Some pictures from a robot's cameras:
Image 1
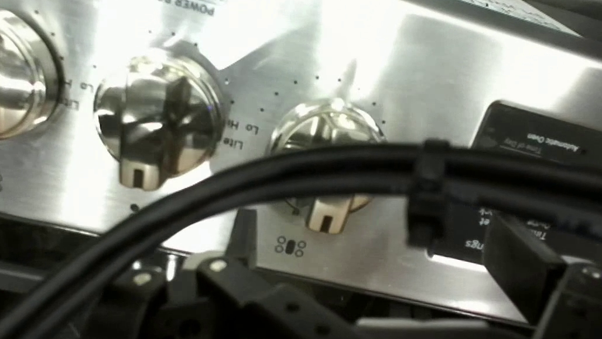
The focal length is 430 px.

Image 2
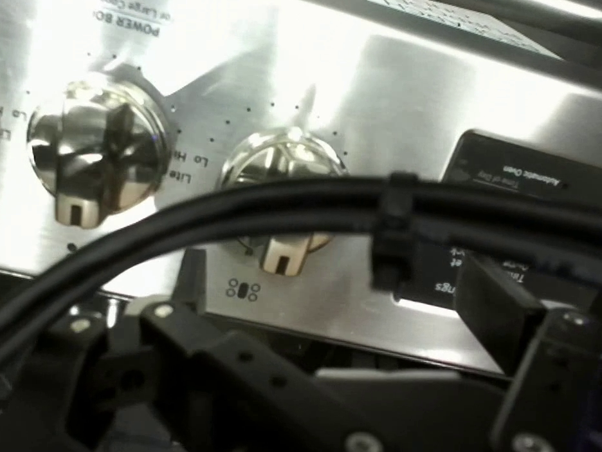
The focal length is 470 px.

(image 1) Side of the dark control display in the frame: right.
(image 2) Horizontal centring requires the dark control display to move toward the left.
